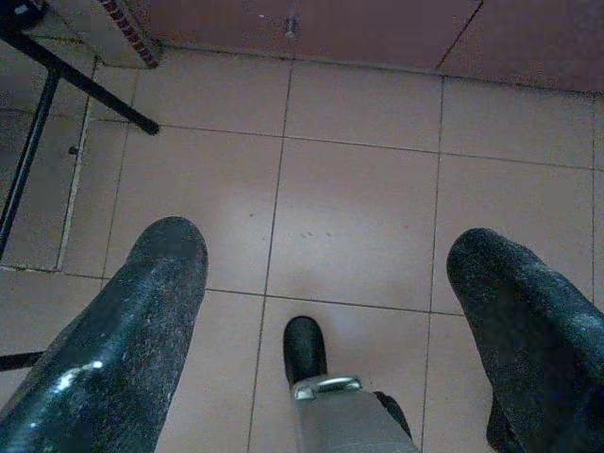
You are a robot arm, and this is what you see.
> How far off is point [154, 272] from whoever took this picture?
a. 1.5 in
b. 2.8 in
b
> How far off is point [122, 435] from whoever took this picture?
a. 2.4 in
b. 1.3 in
a
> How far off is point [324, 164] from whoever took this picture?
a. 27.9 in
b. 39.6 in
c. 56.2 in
a
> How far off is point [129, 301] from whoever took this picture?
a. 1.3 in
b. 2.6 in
b
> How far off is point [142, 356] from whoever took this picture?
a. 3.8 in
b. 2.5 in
b
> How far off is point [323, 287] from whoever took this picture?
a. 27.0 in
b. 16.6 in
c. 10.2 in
a
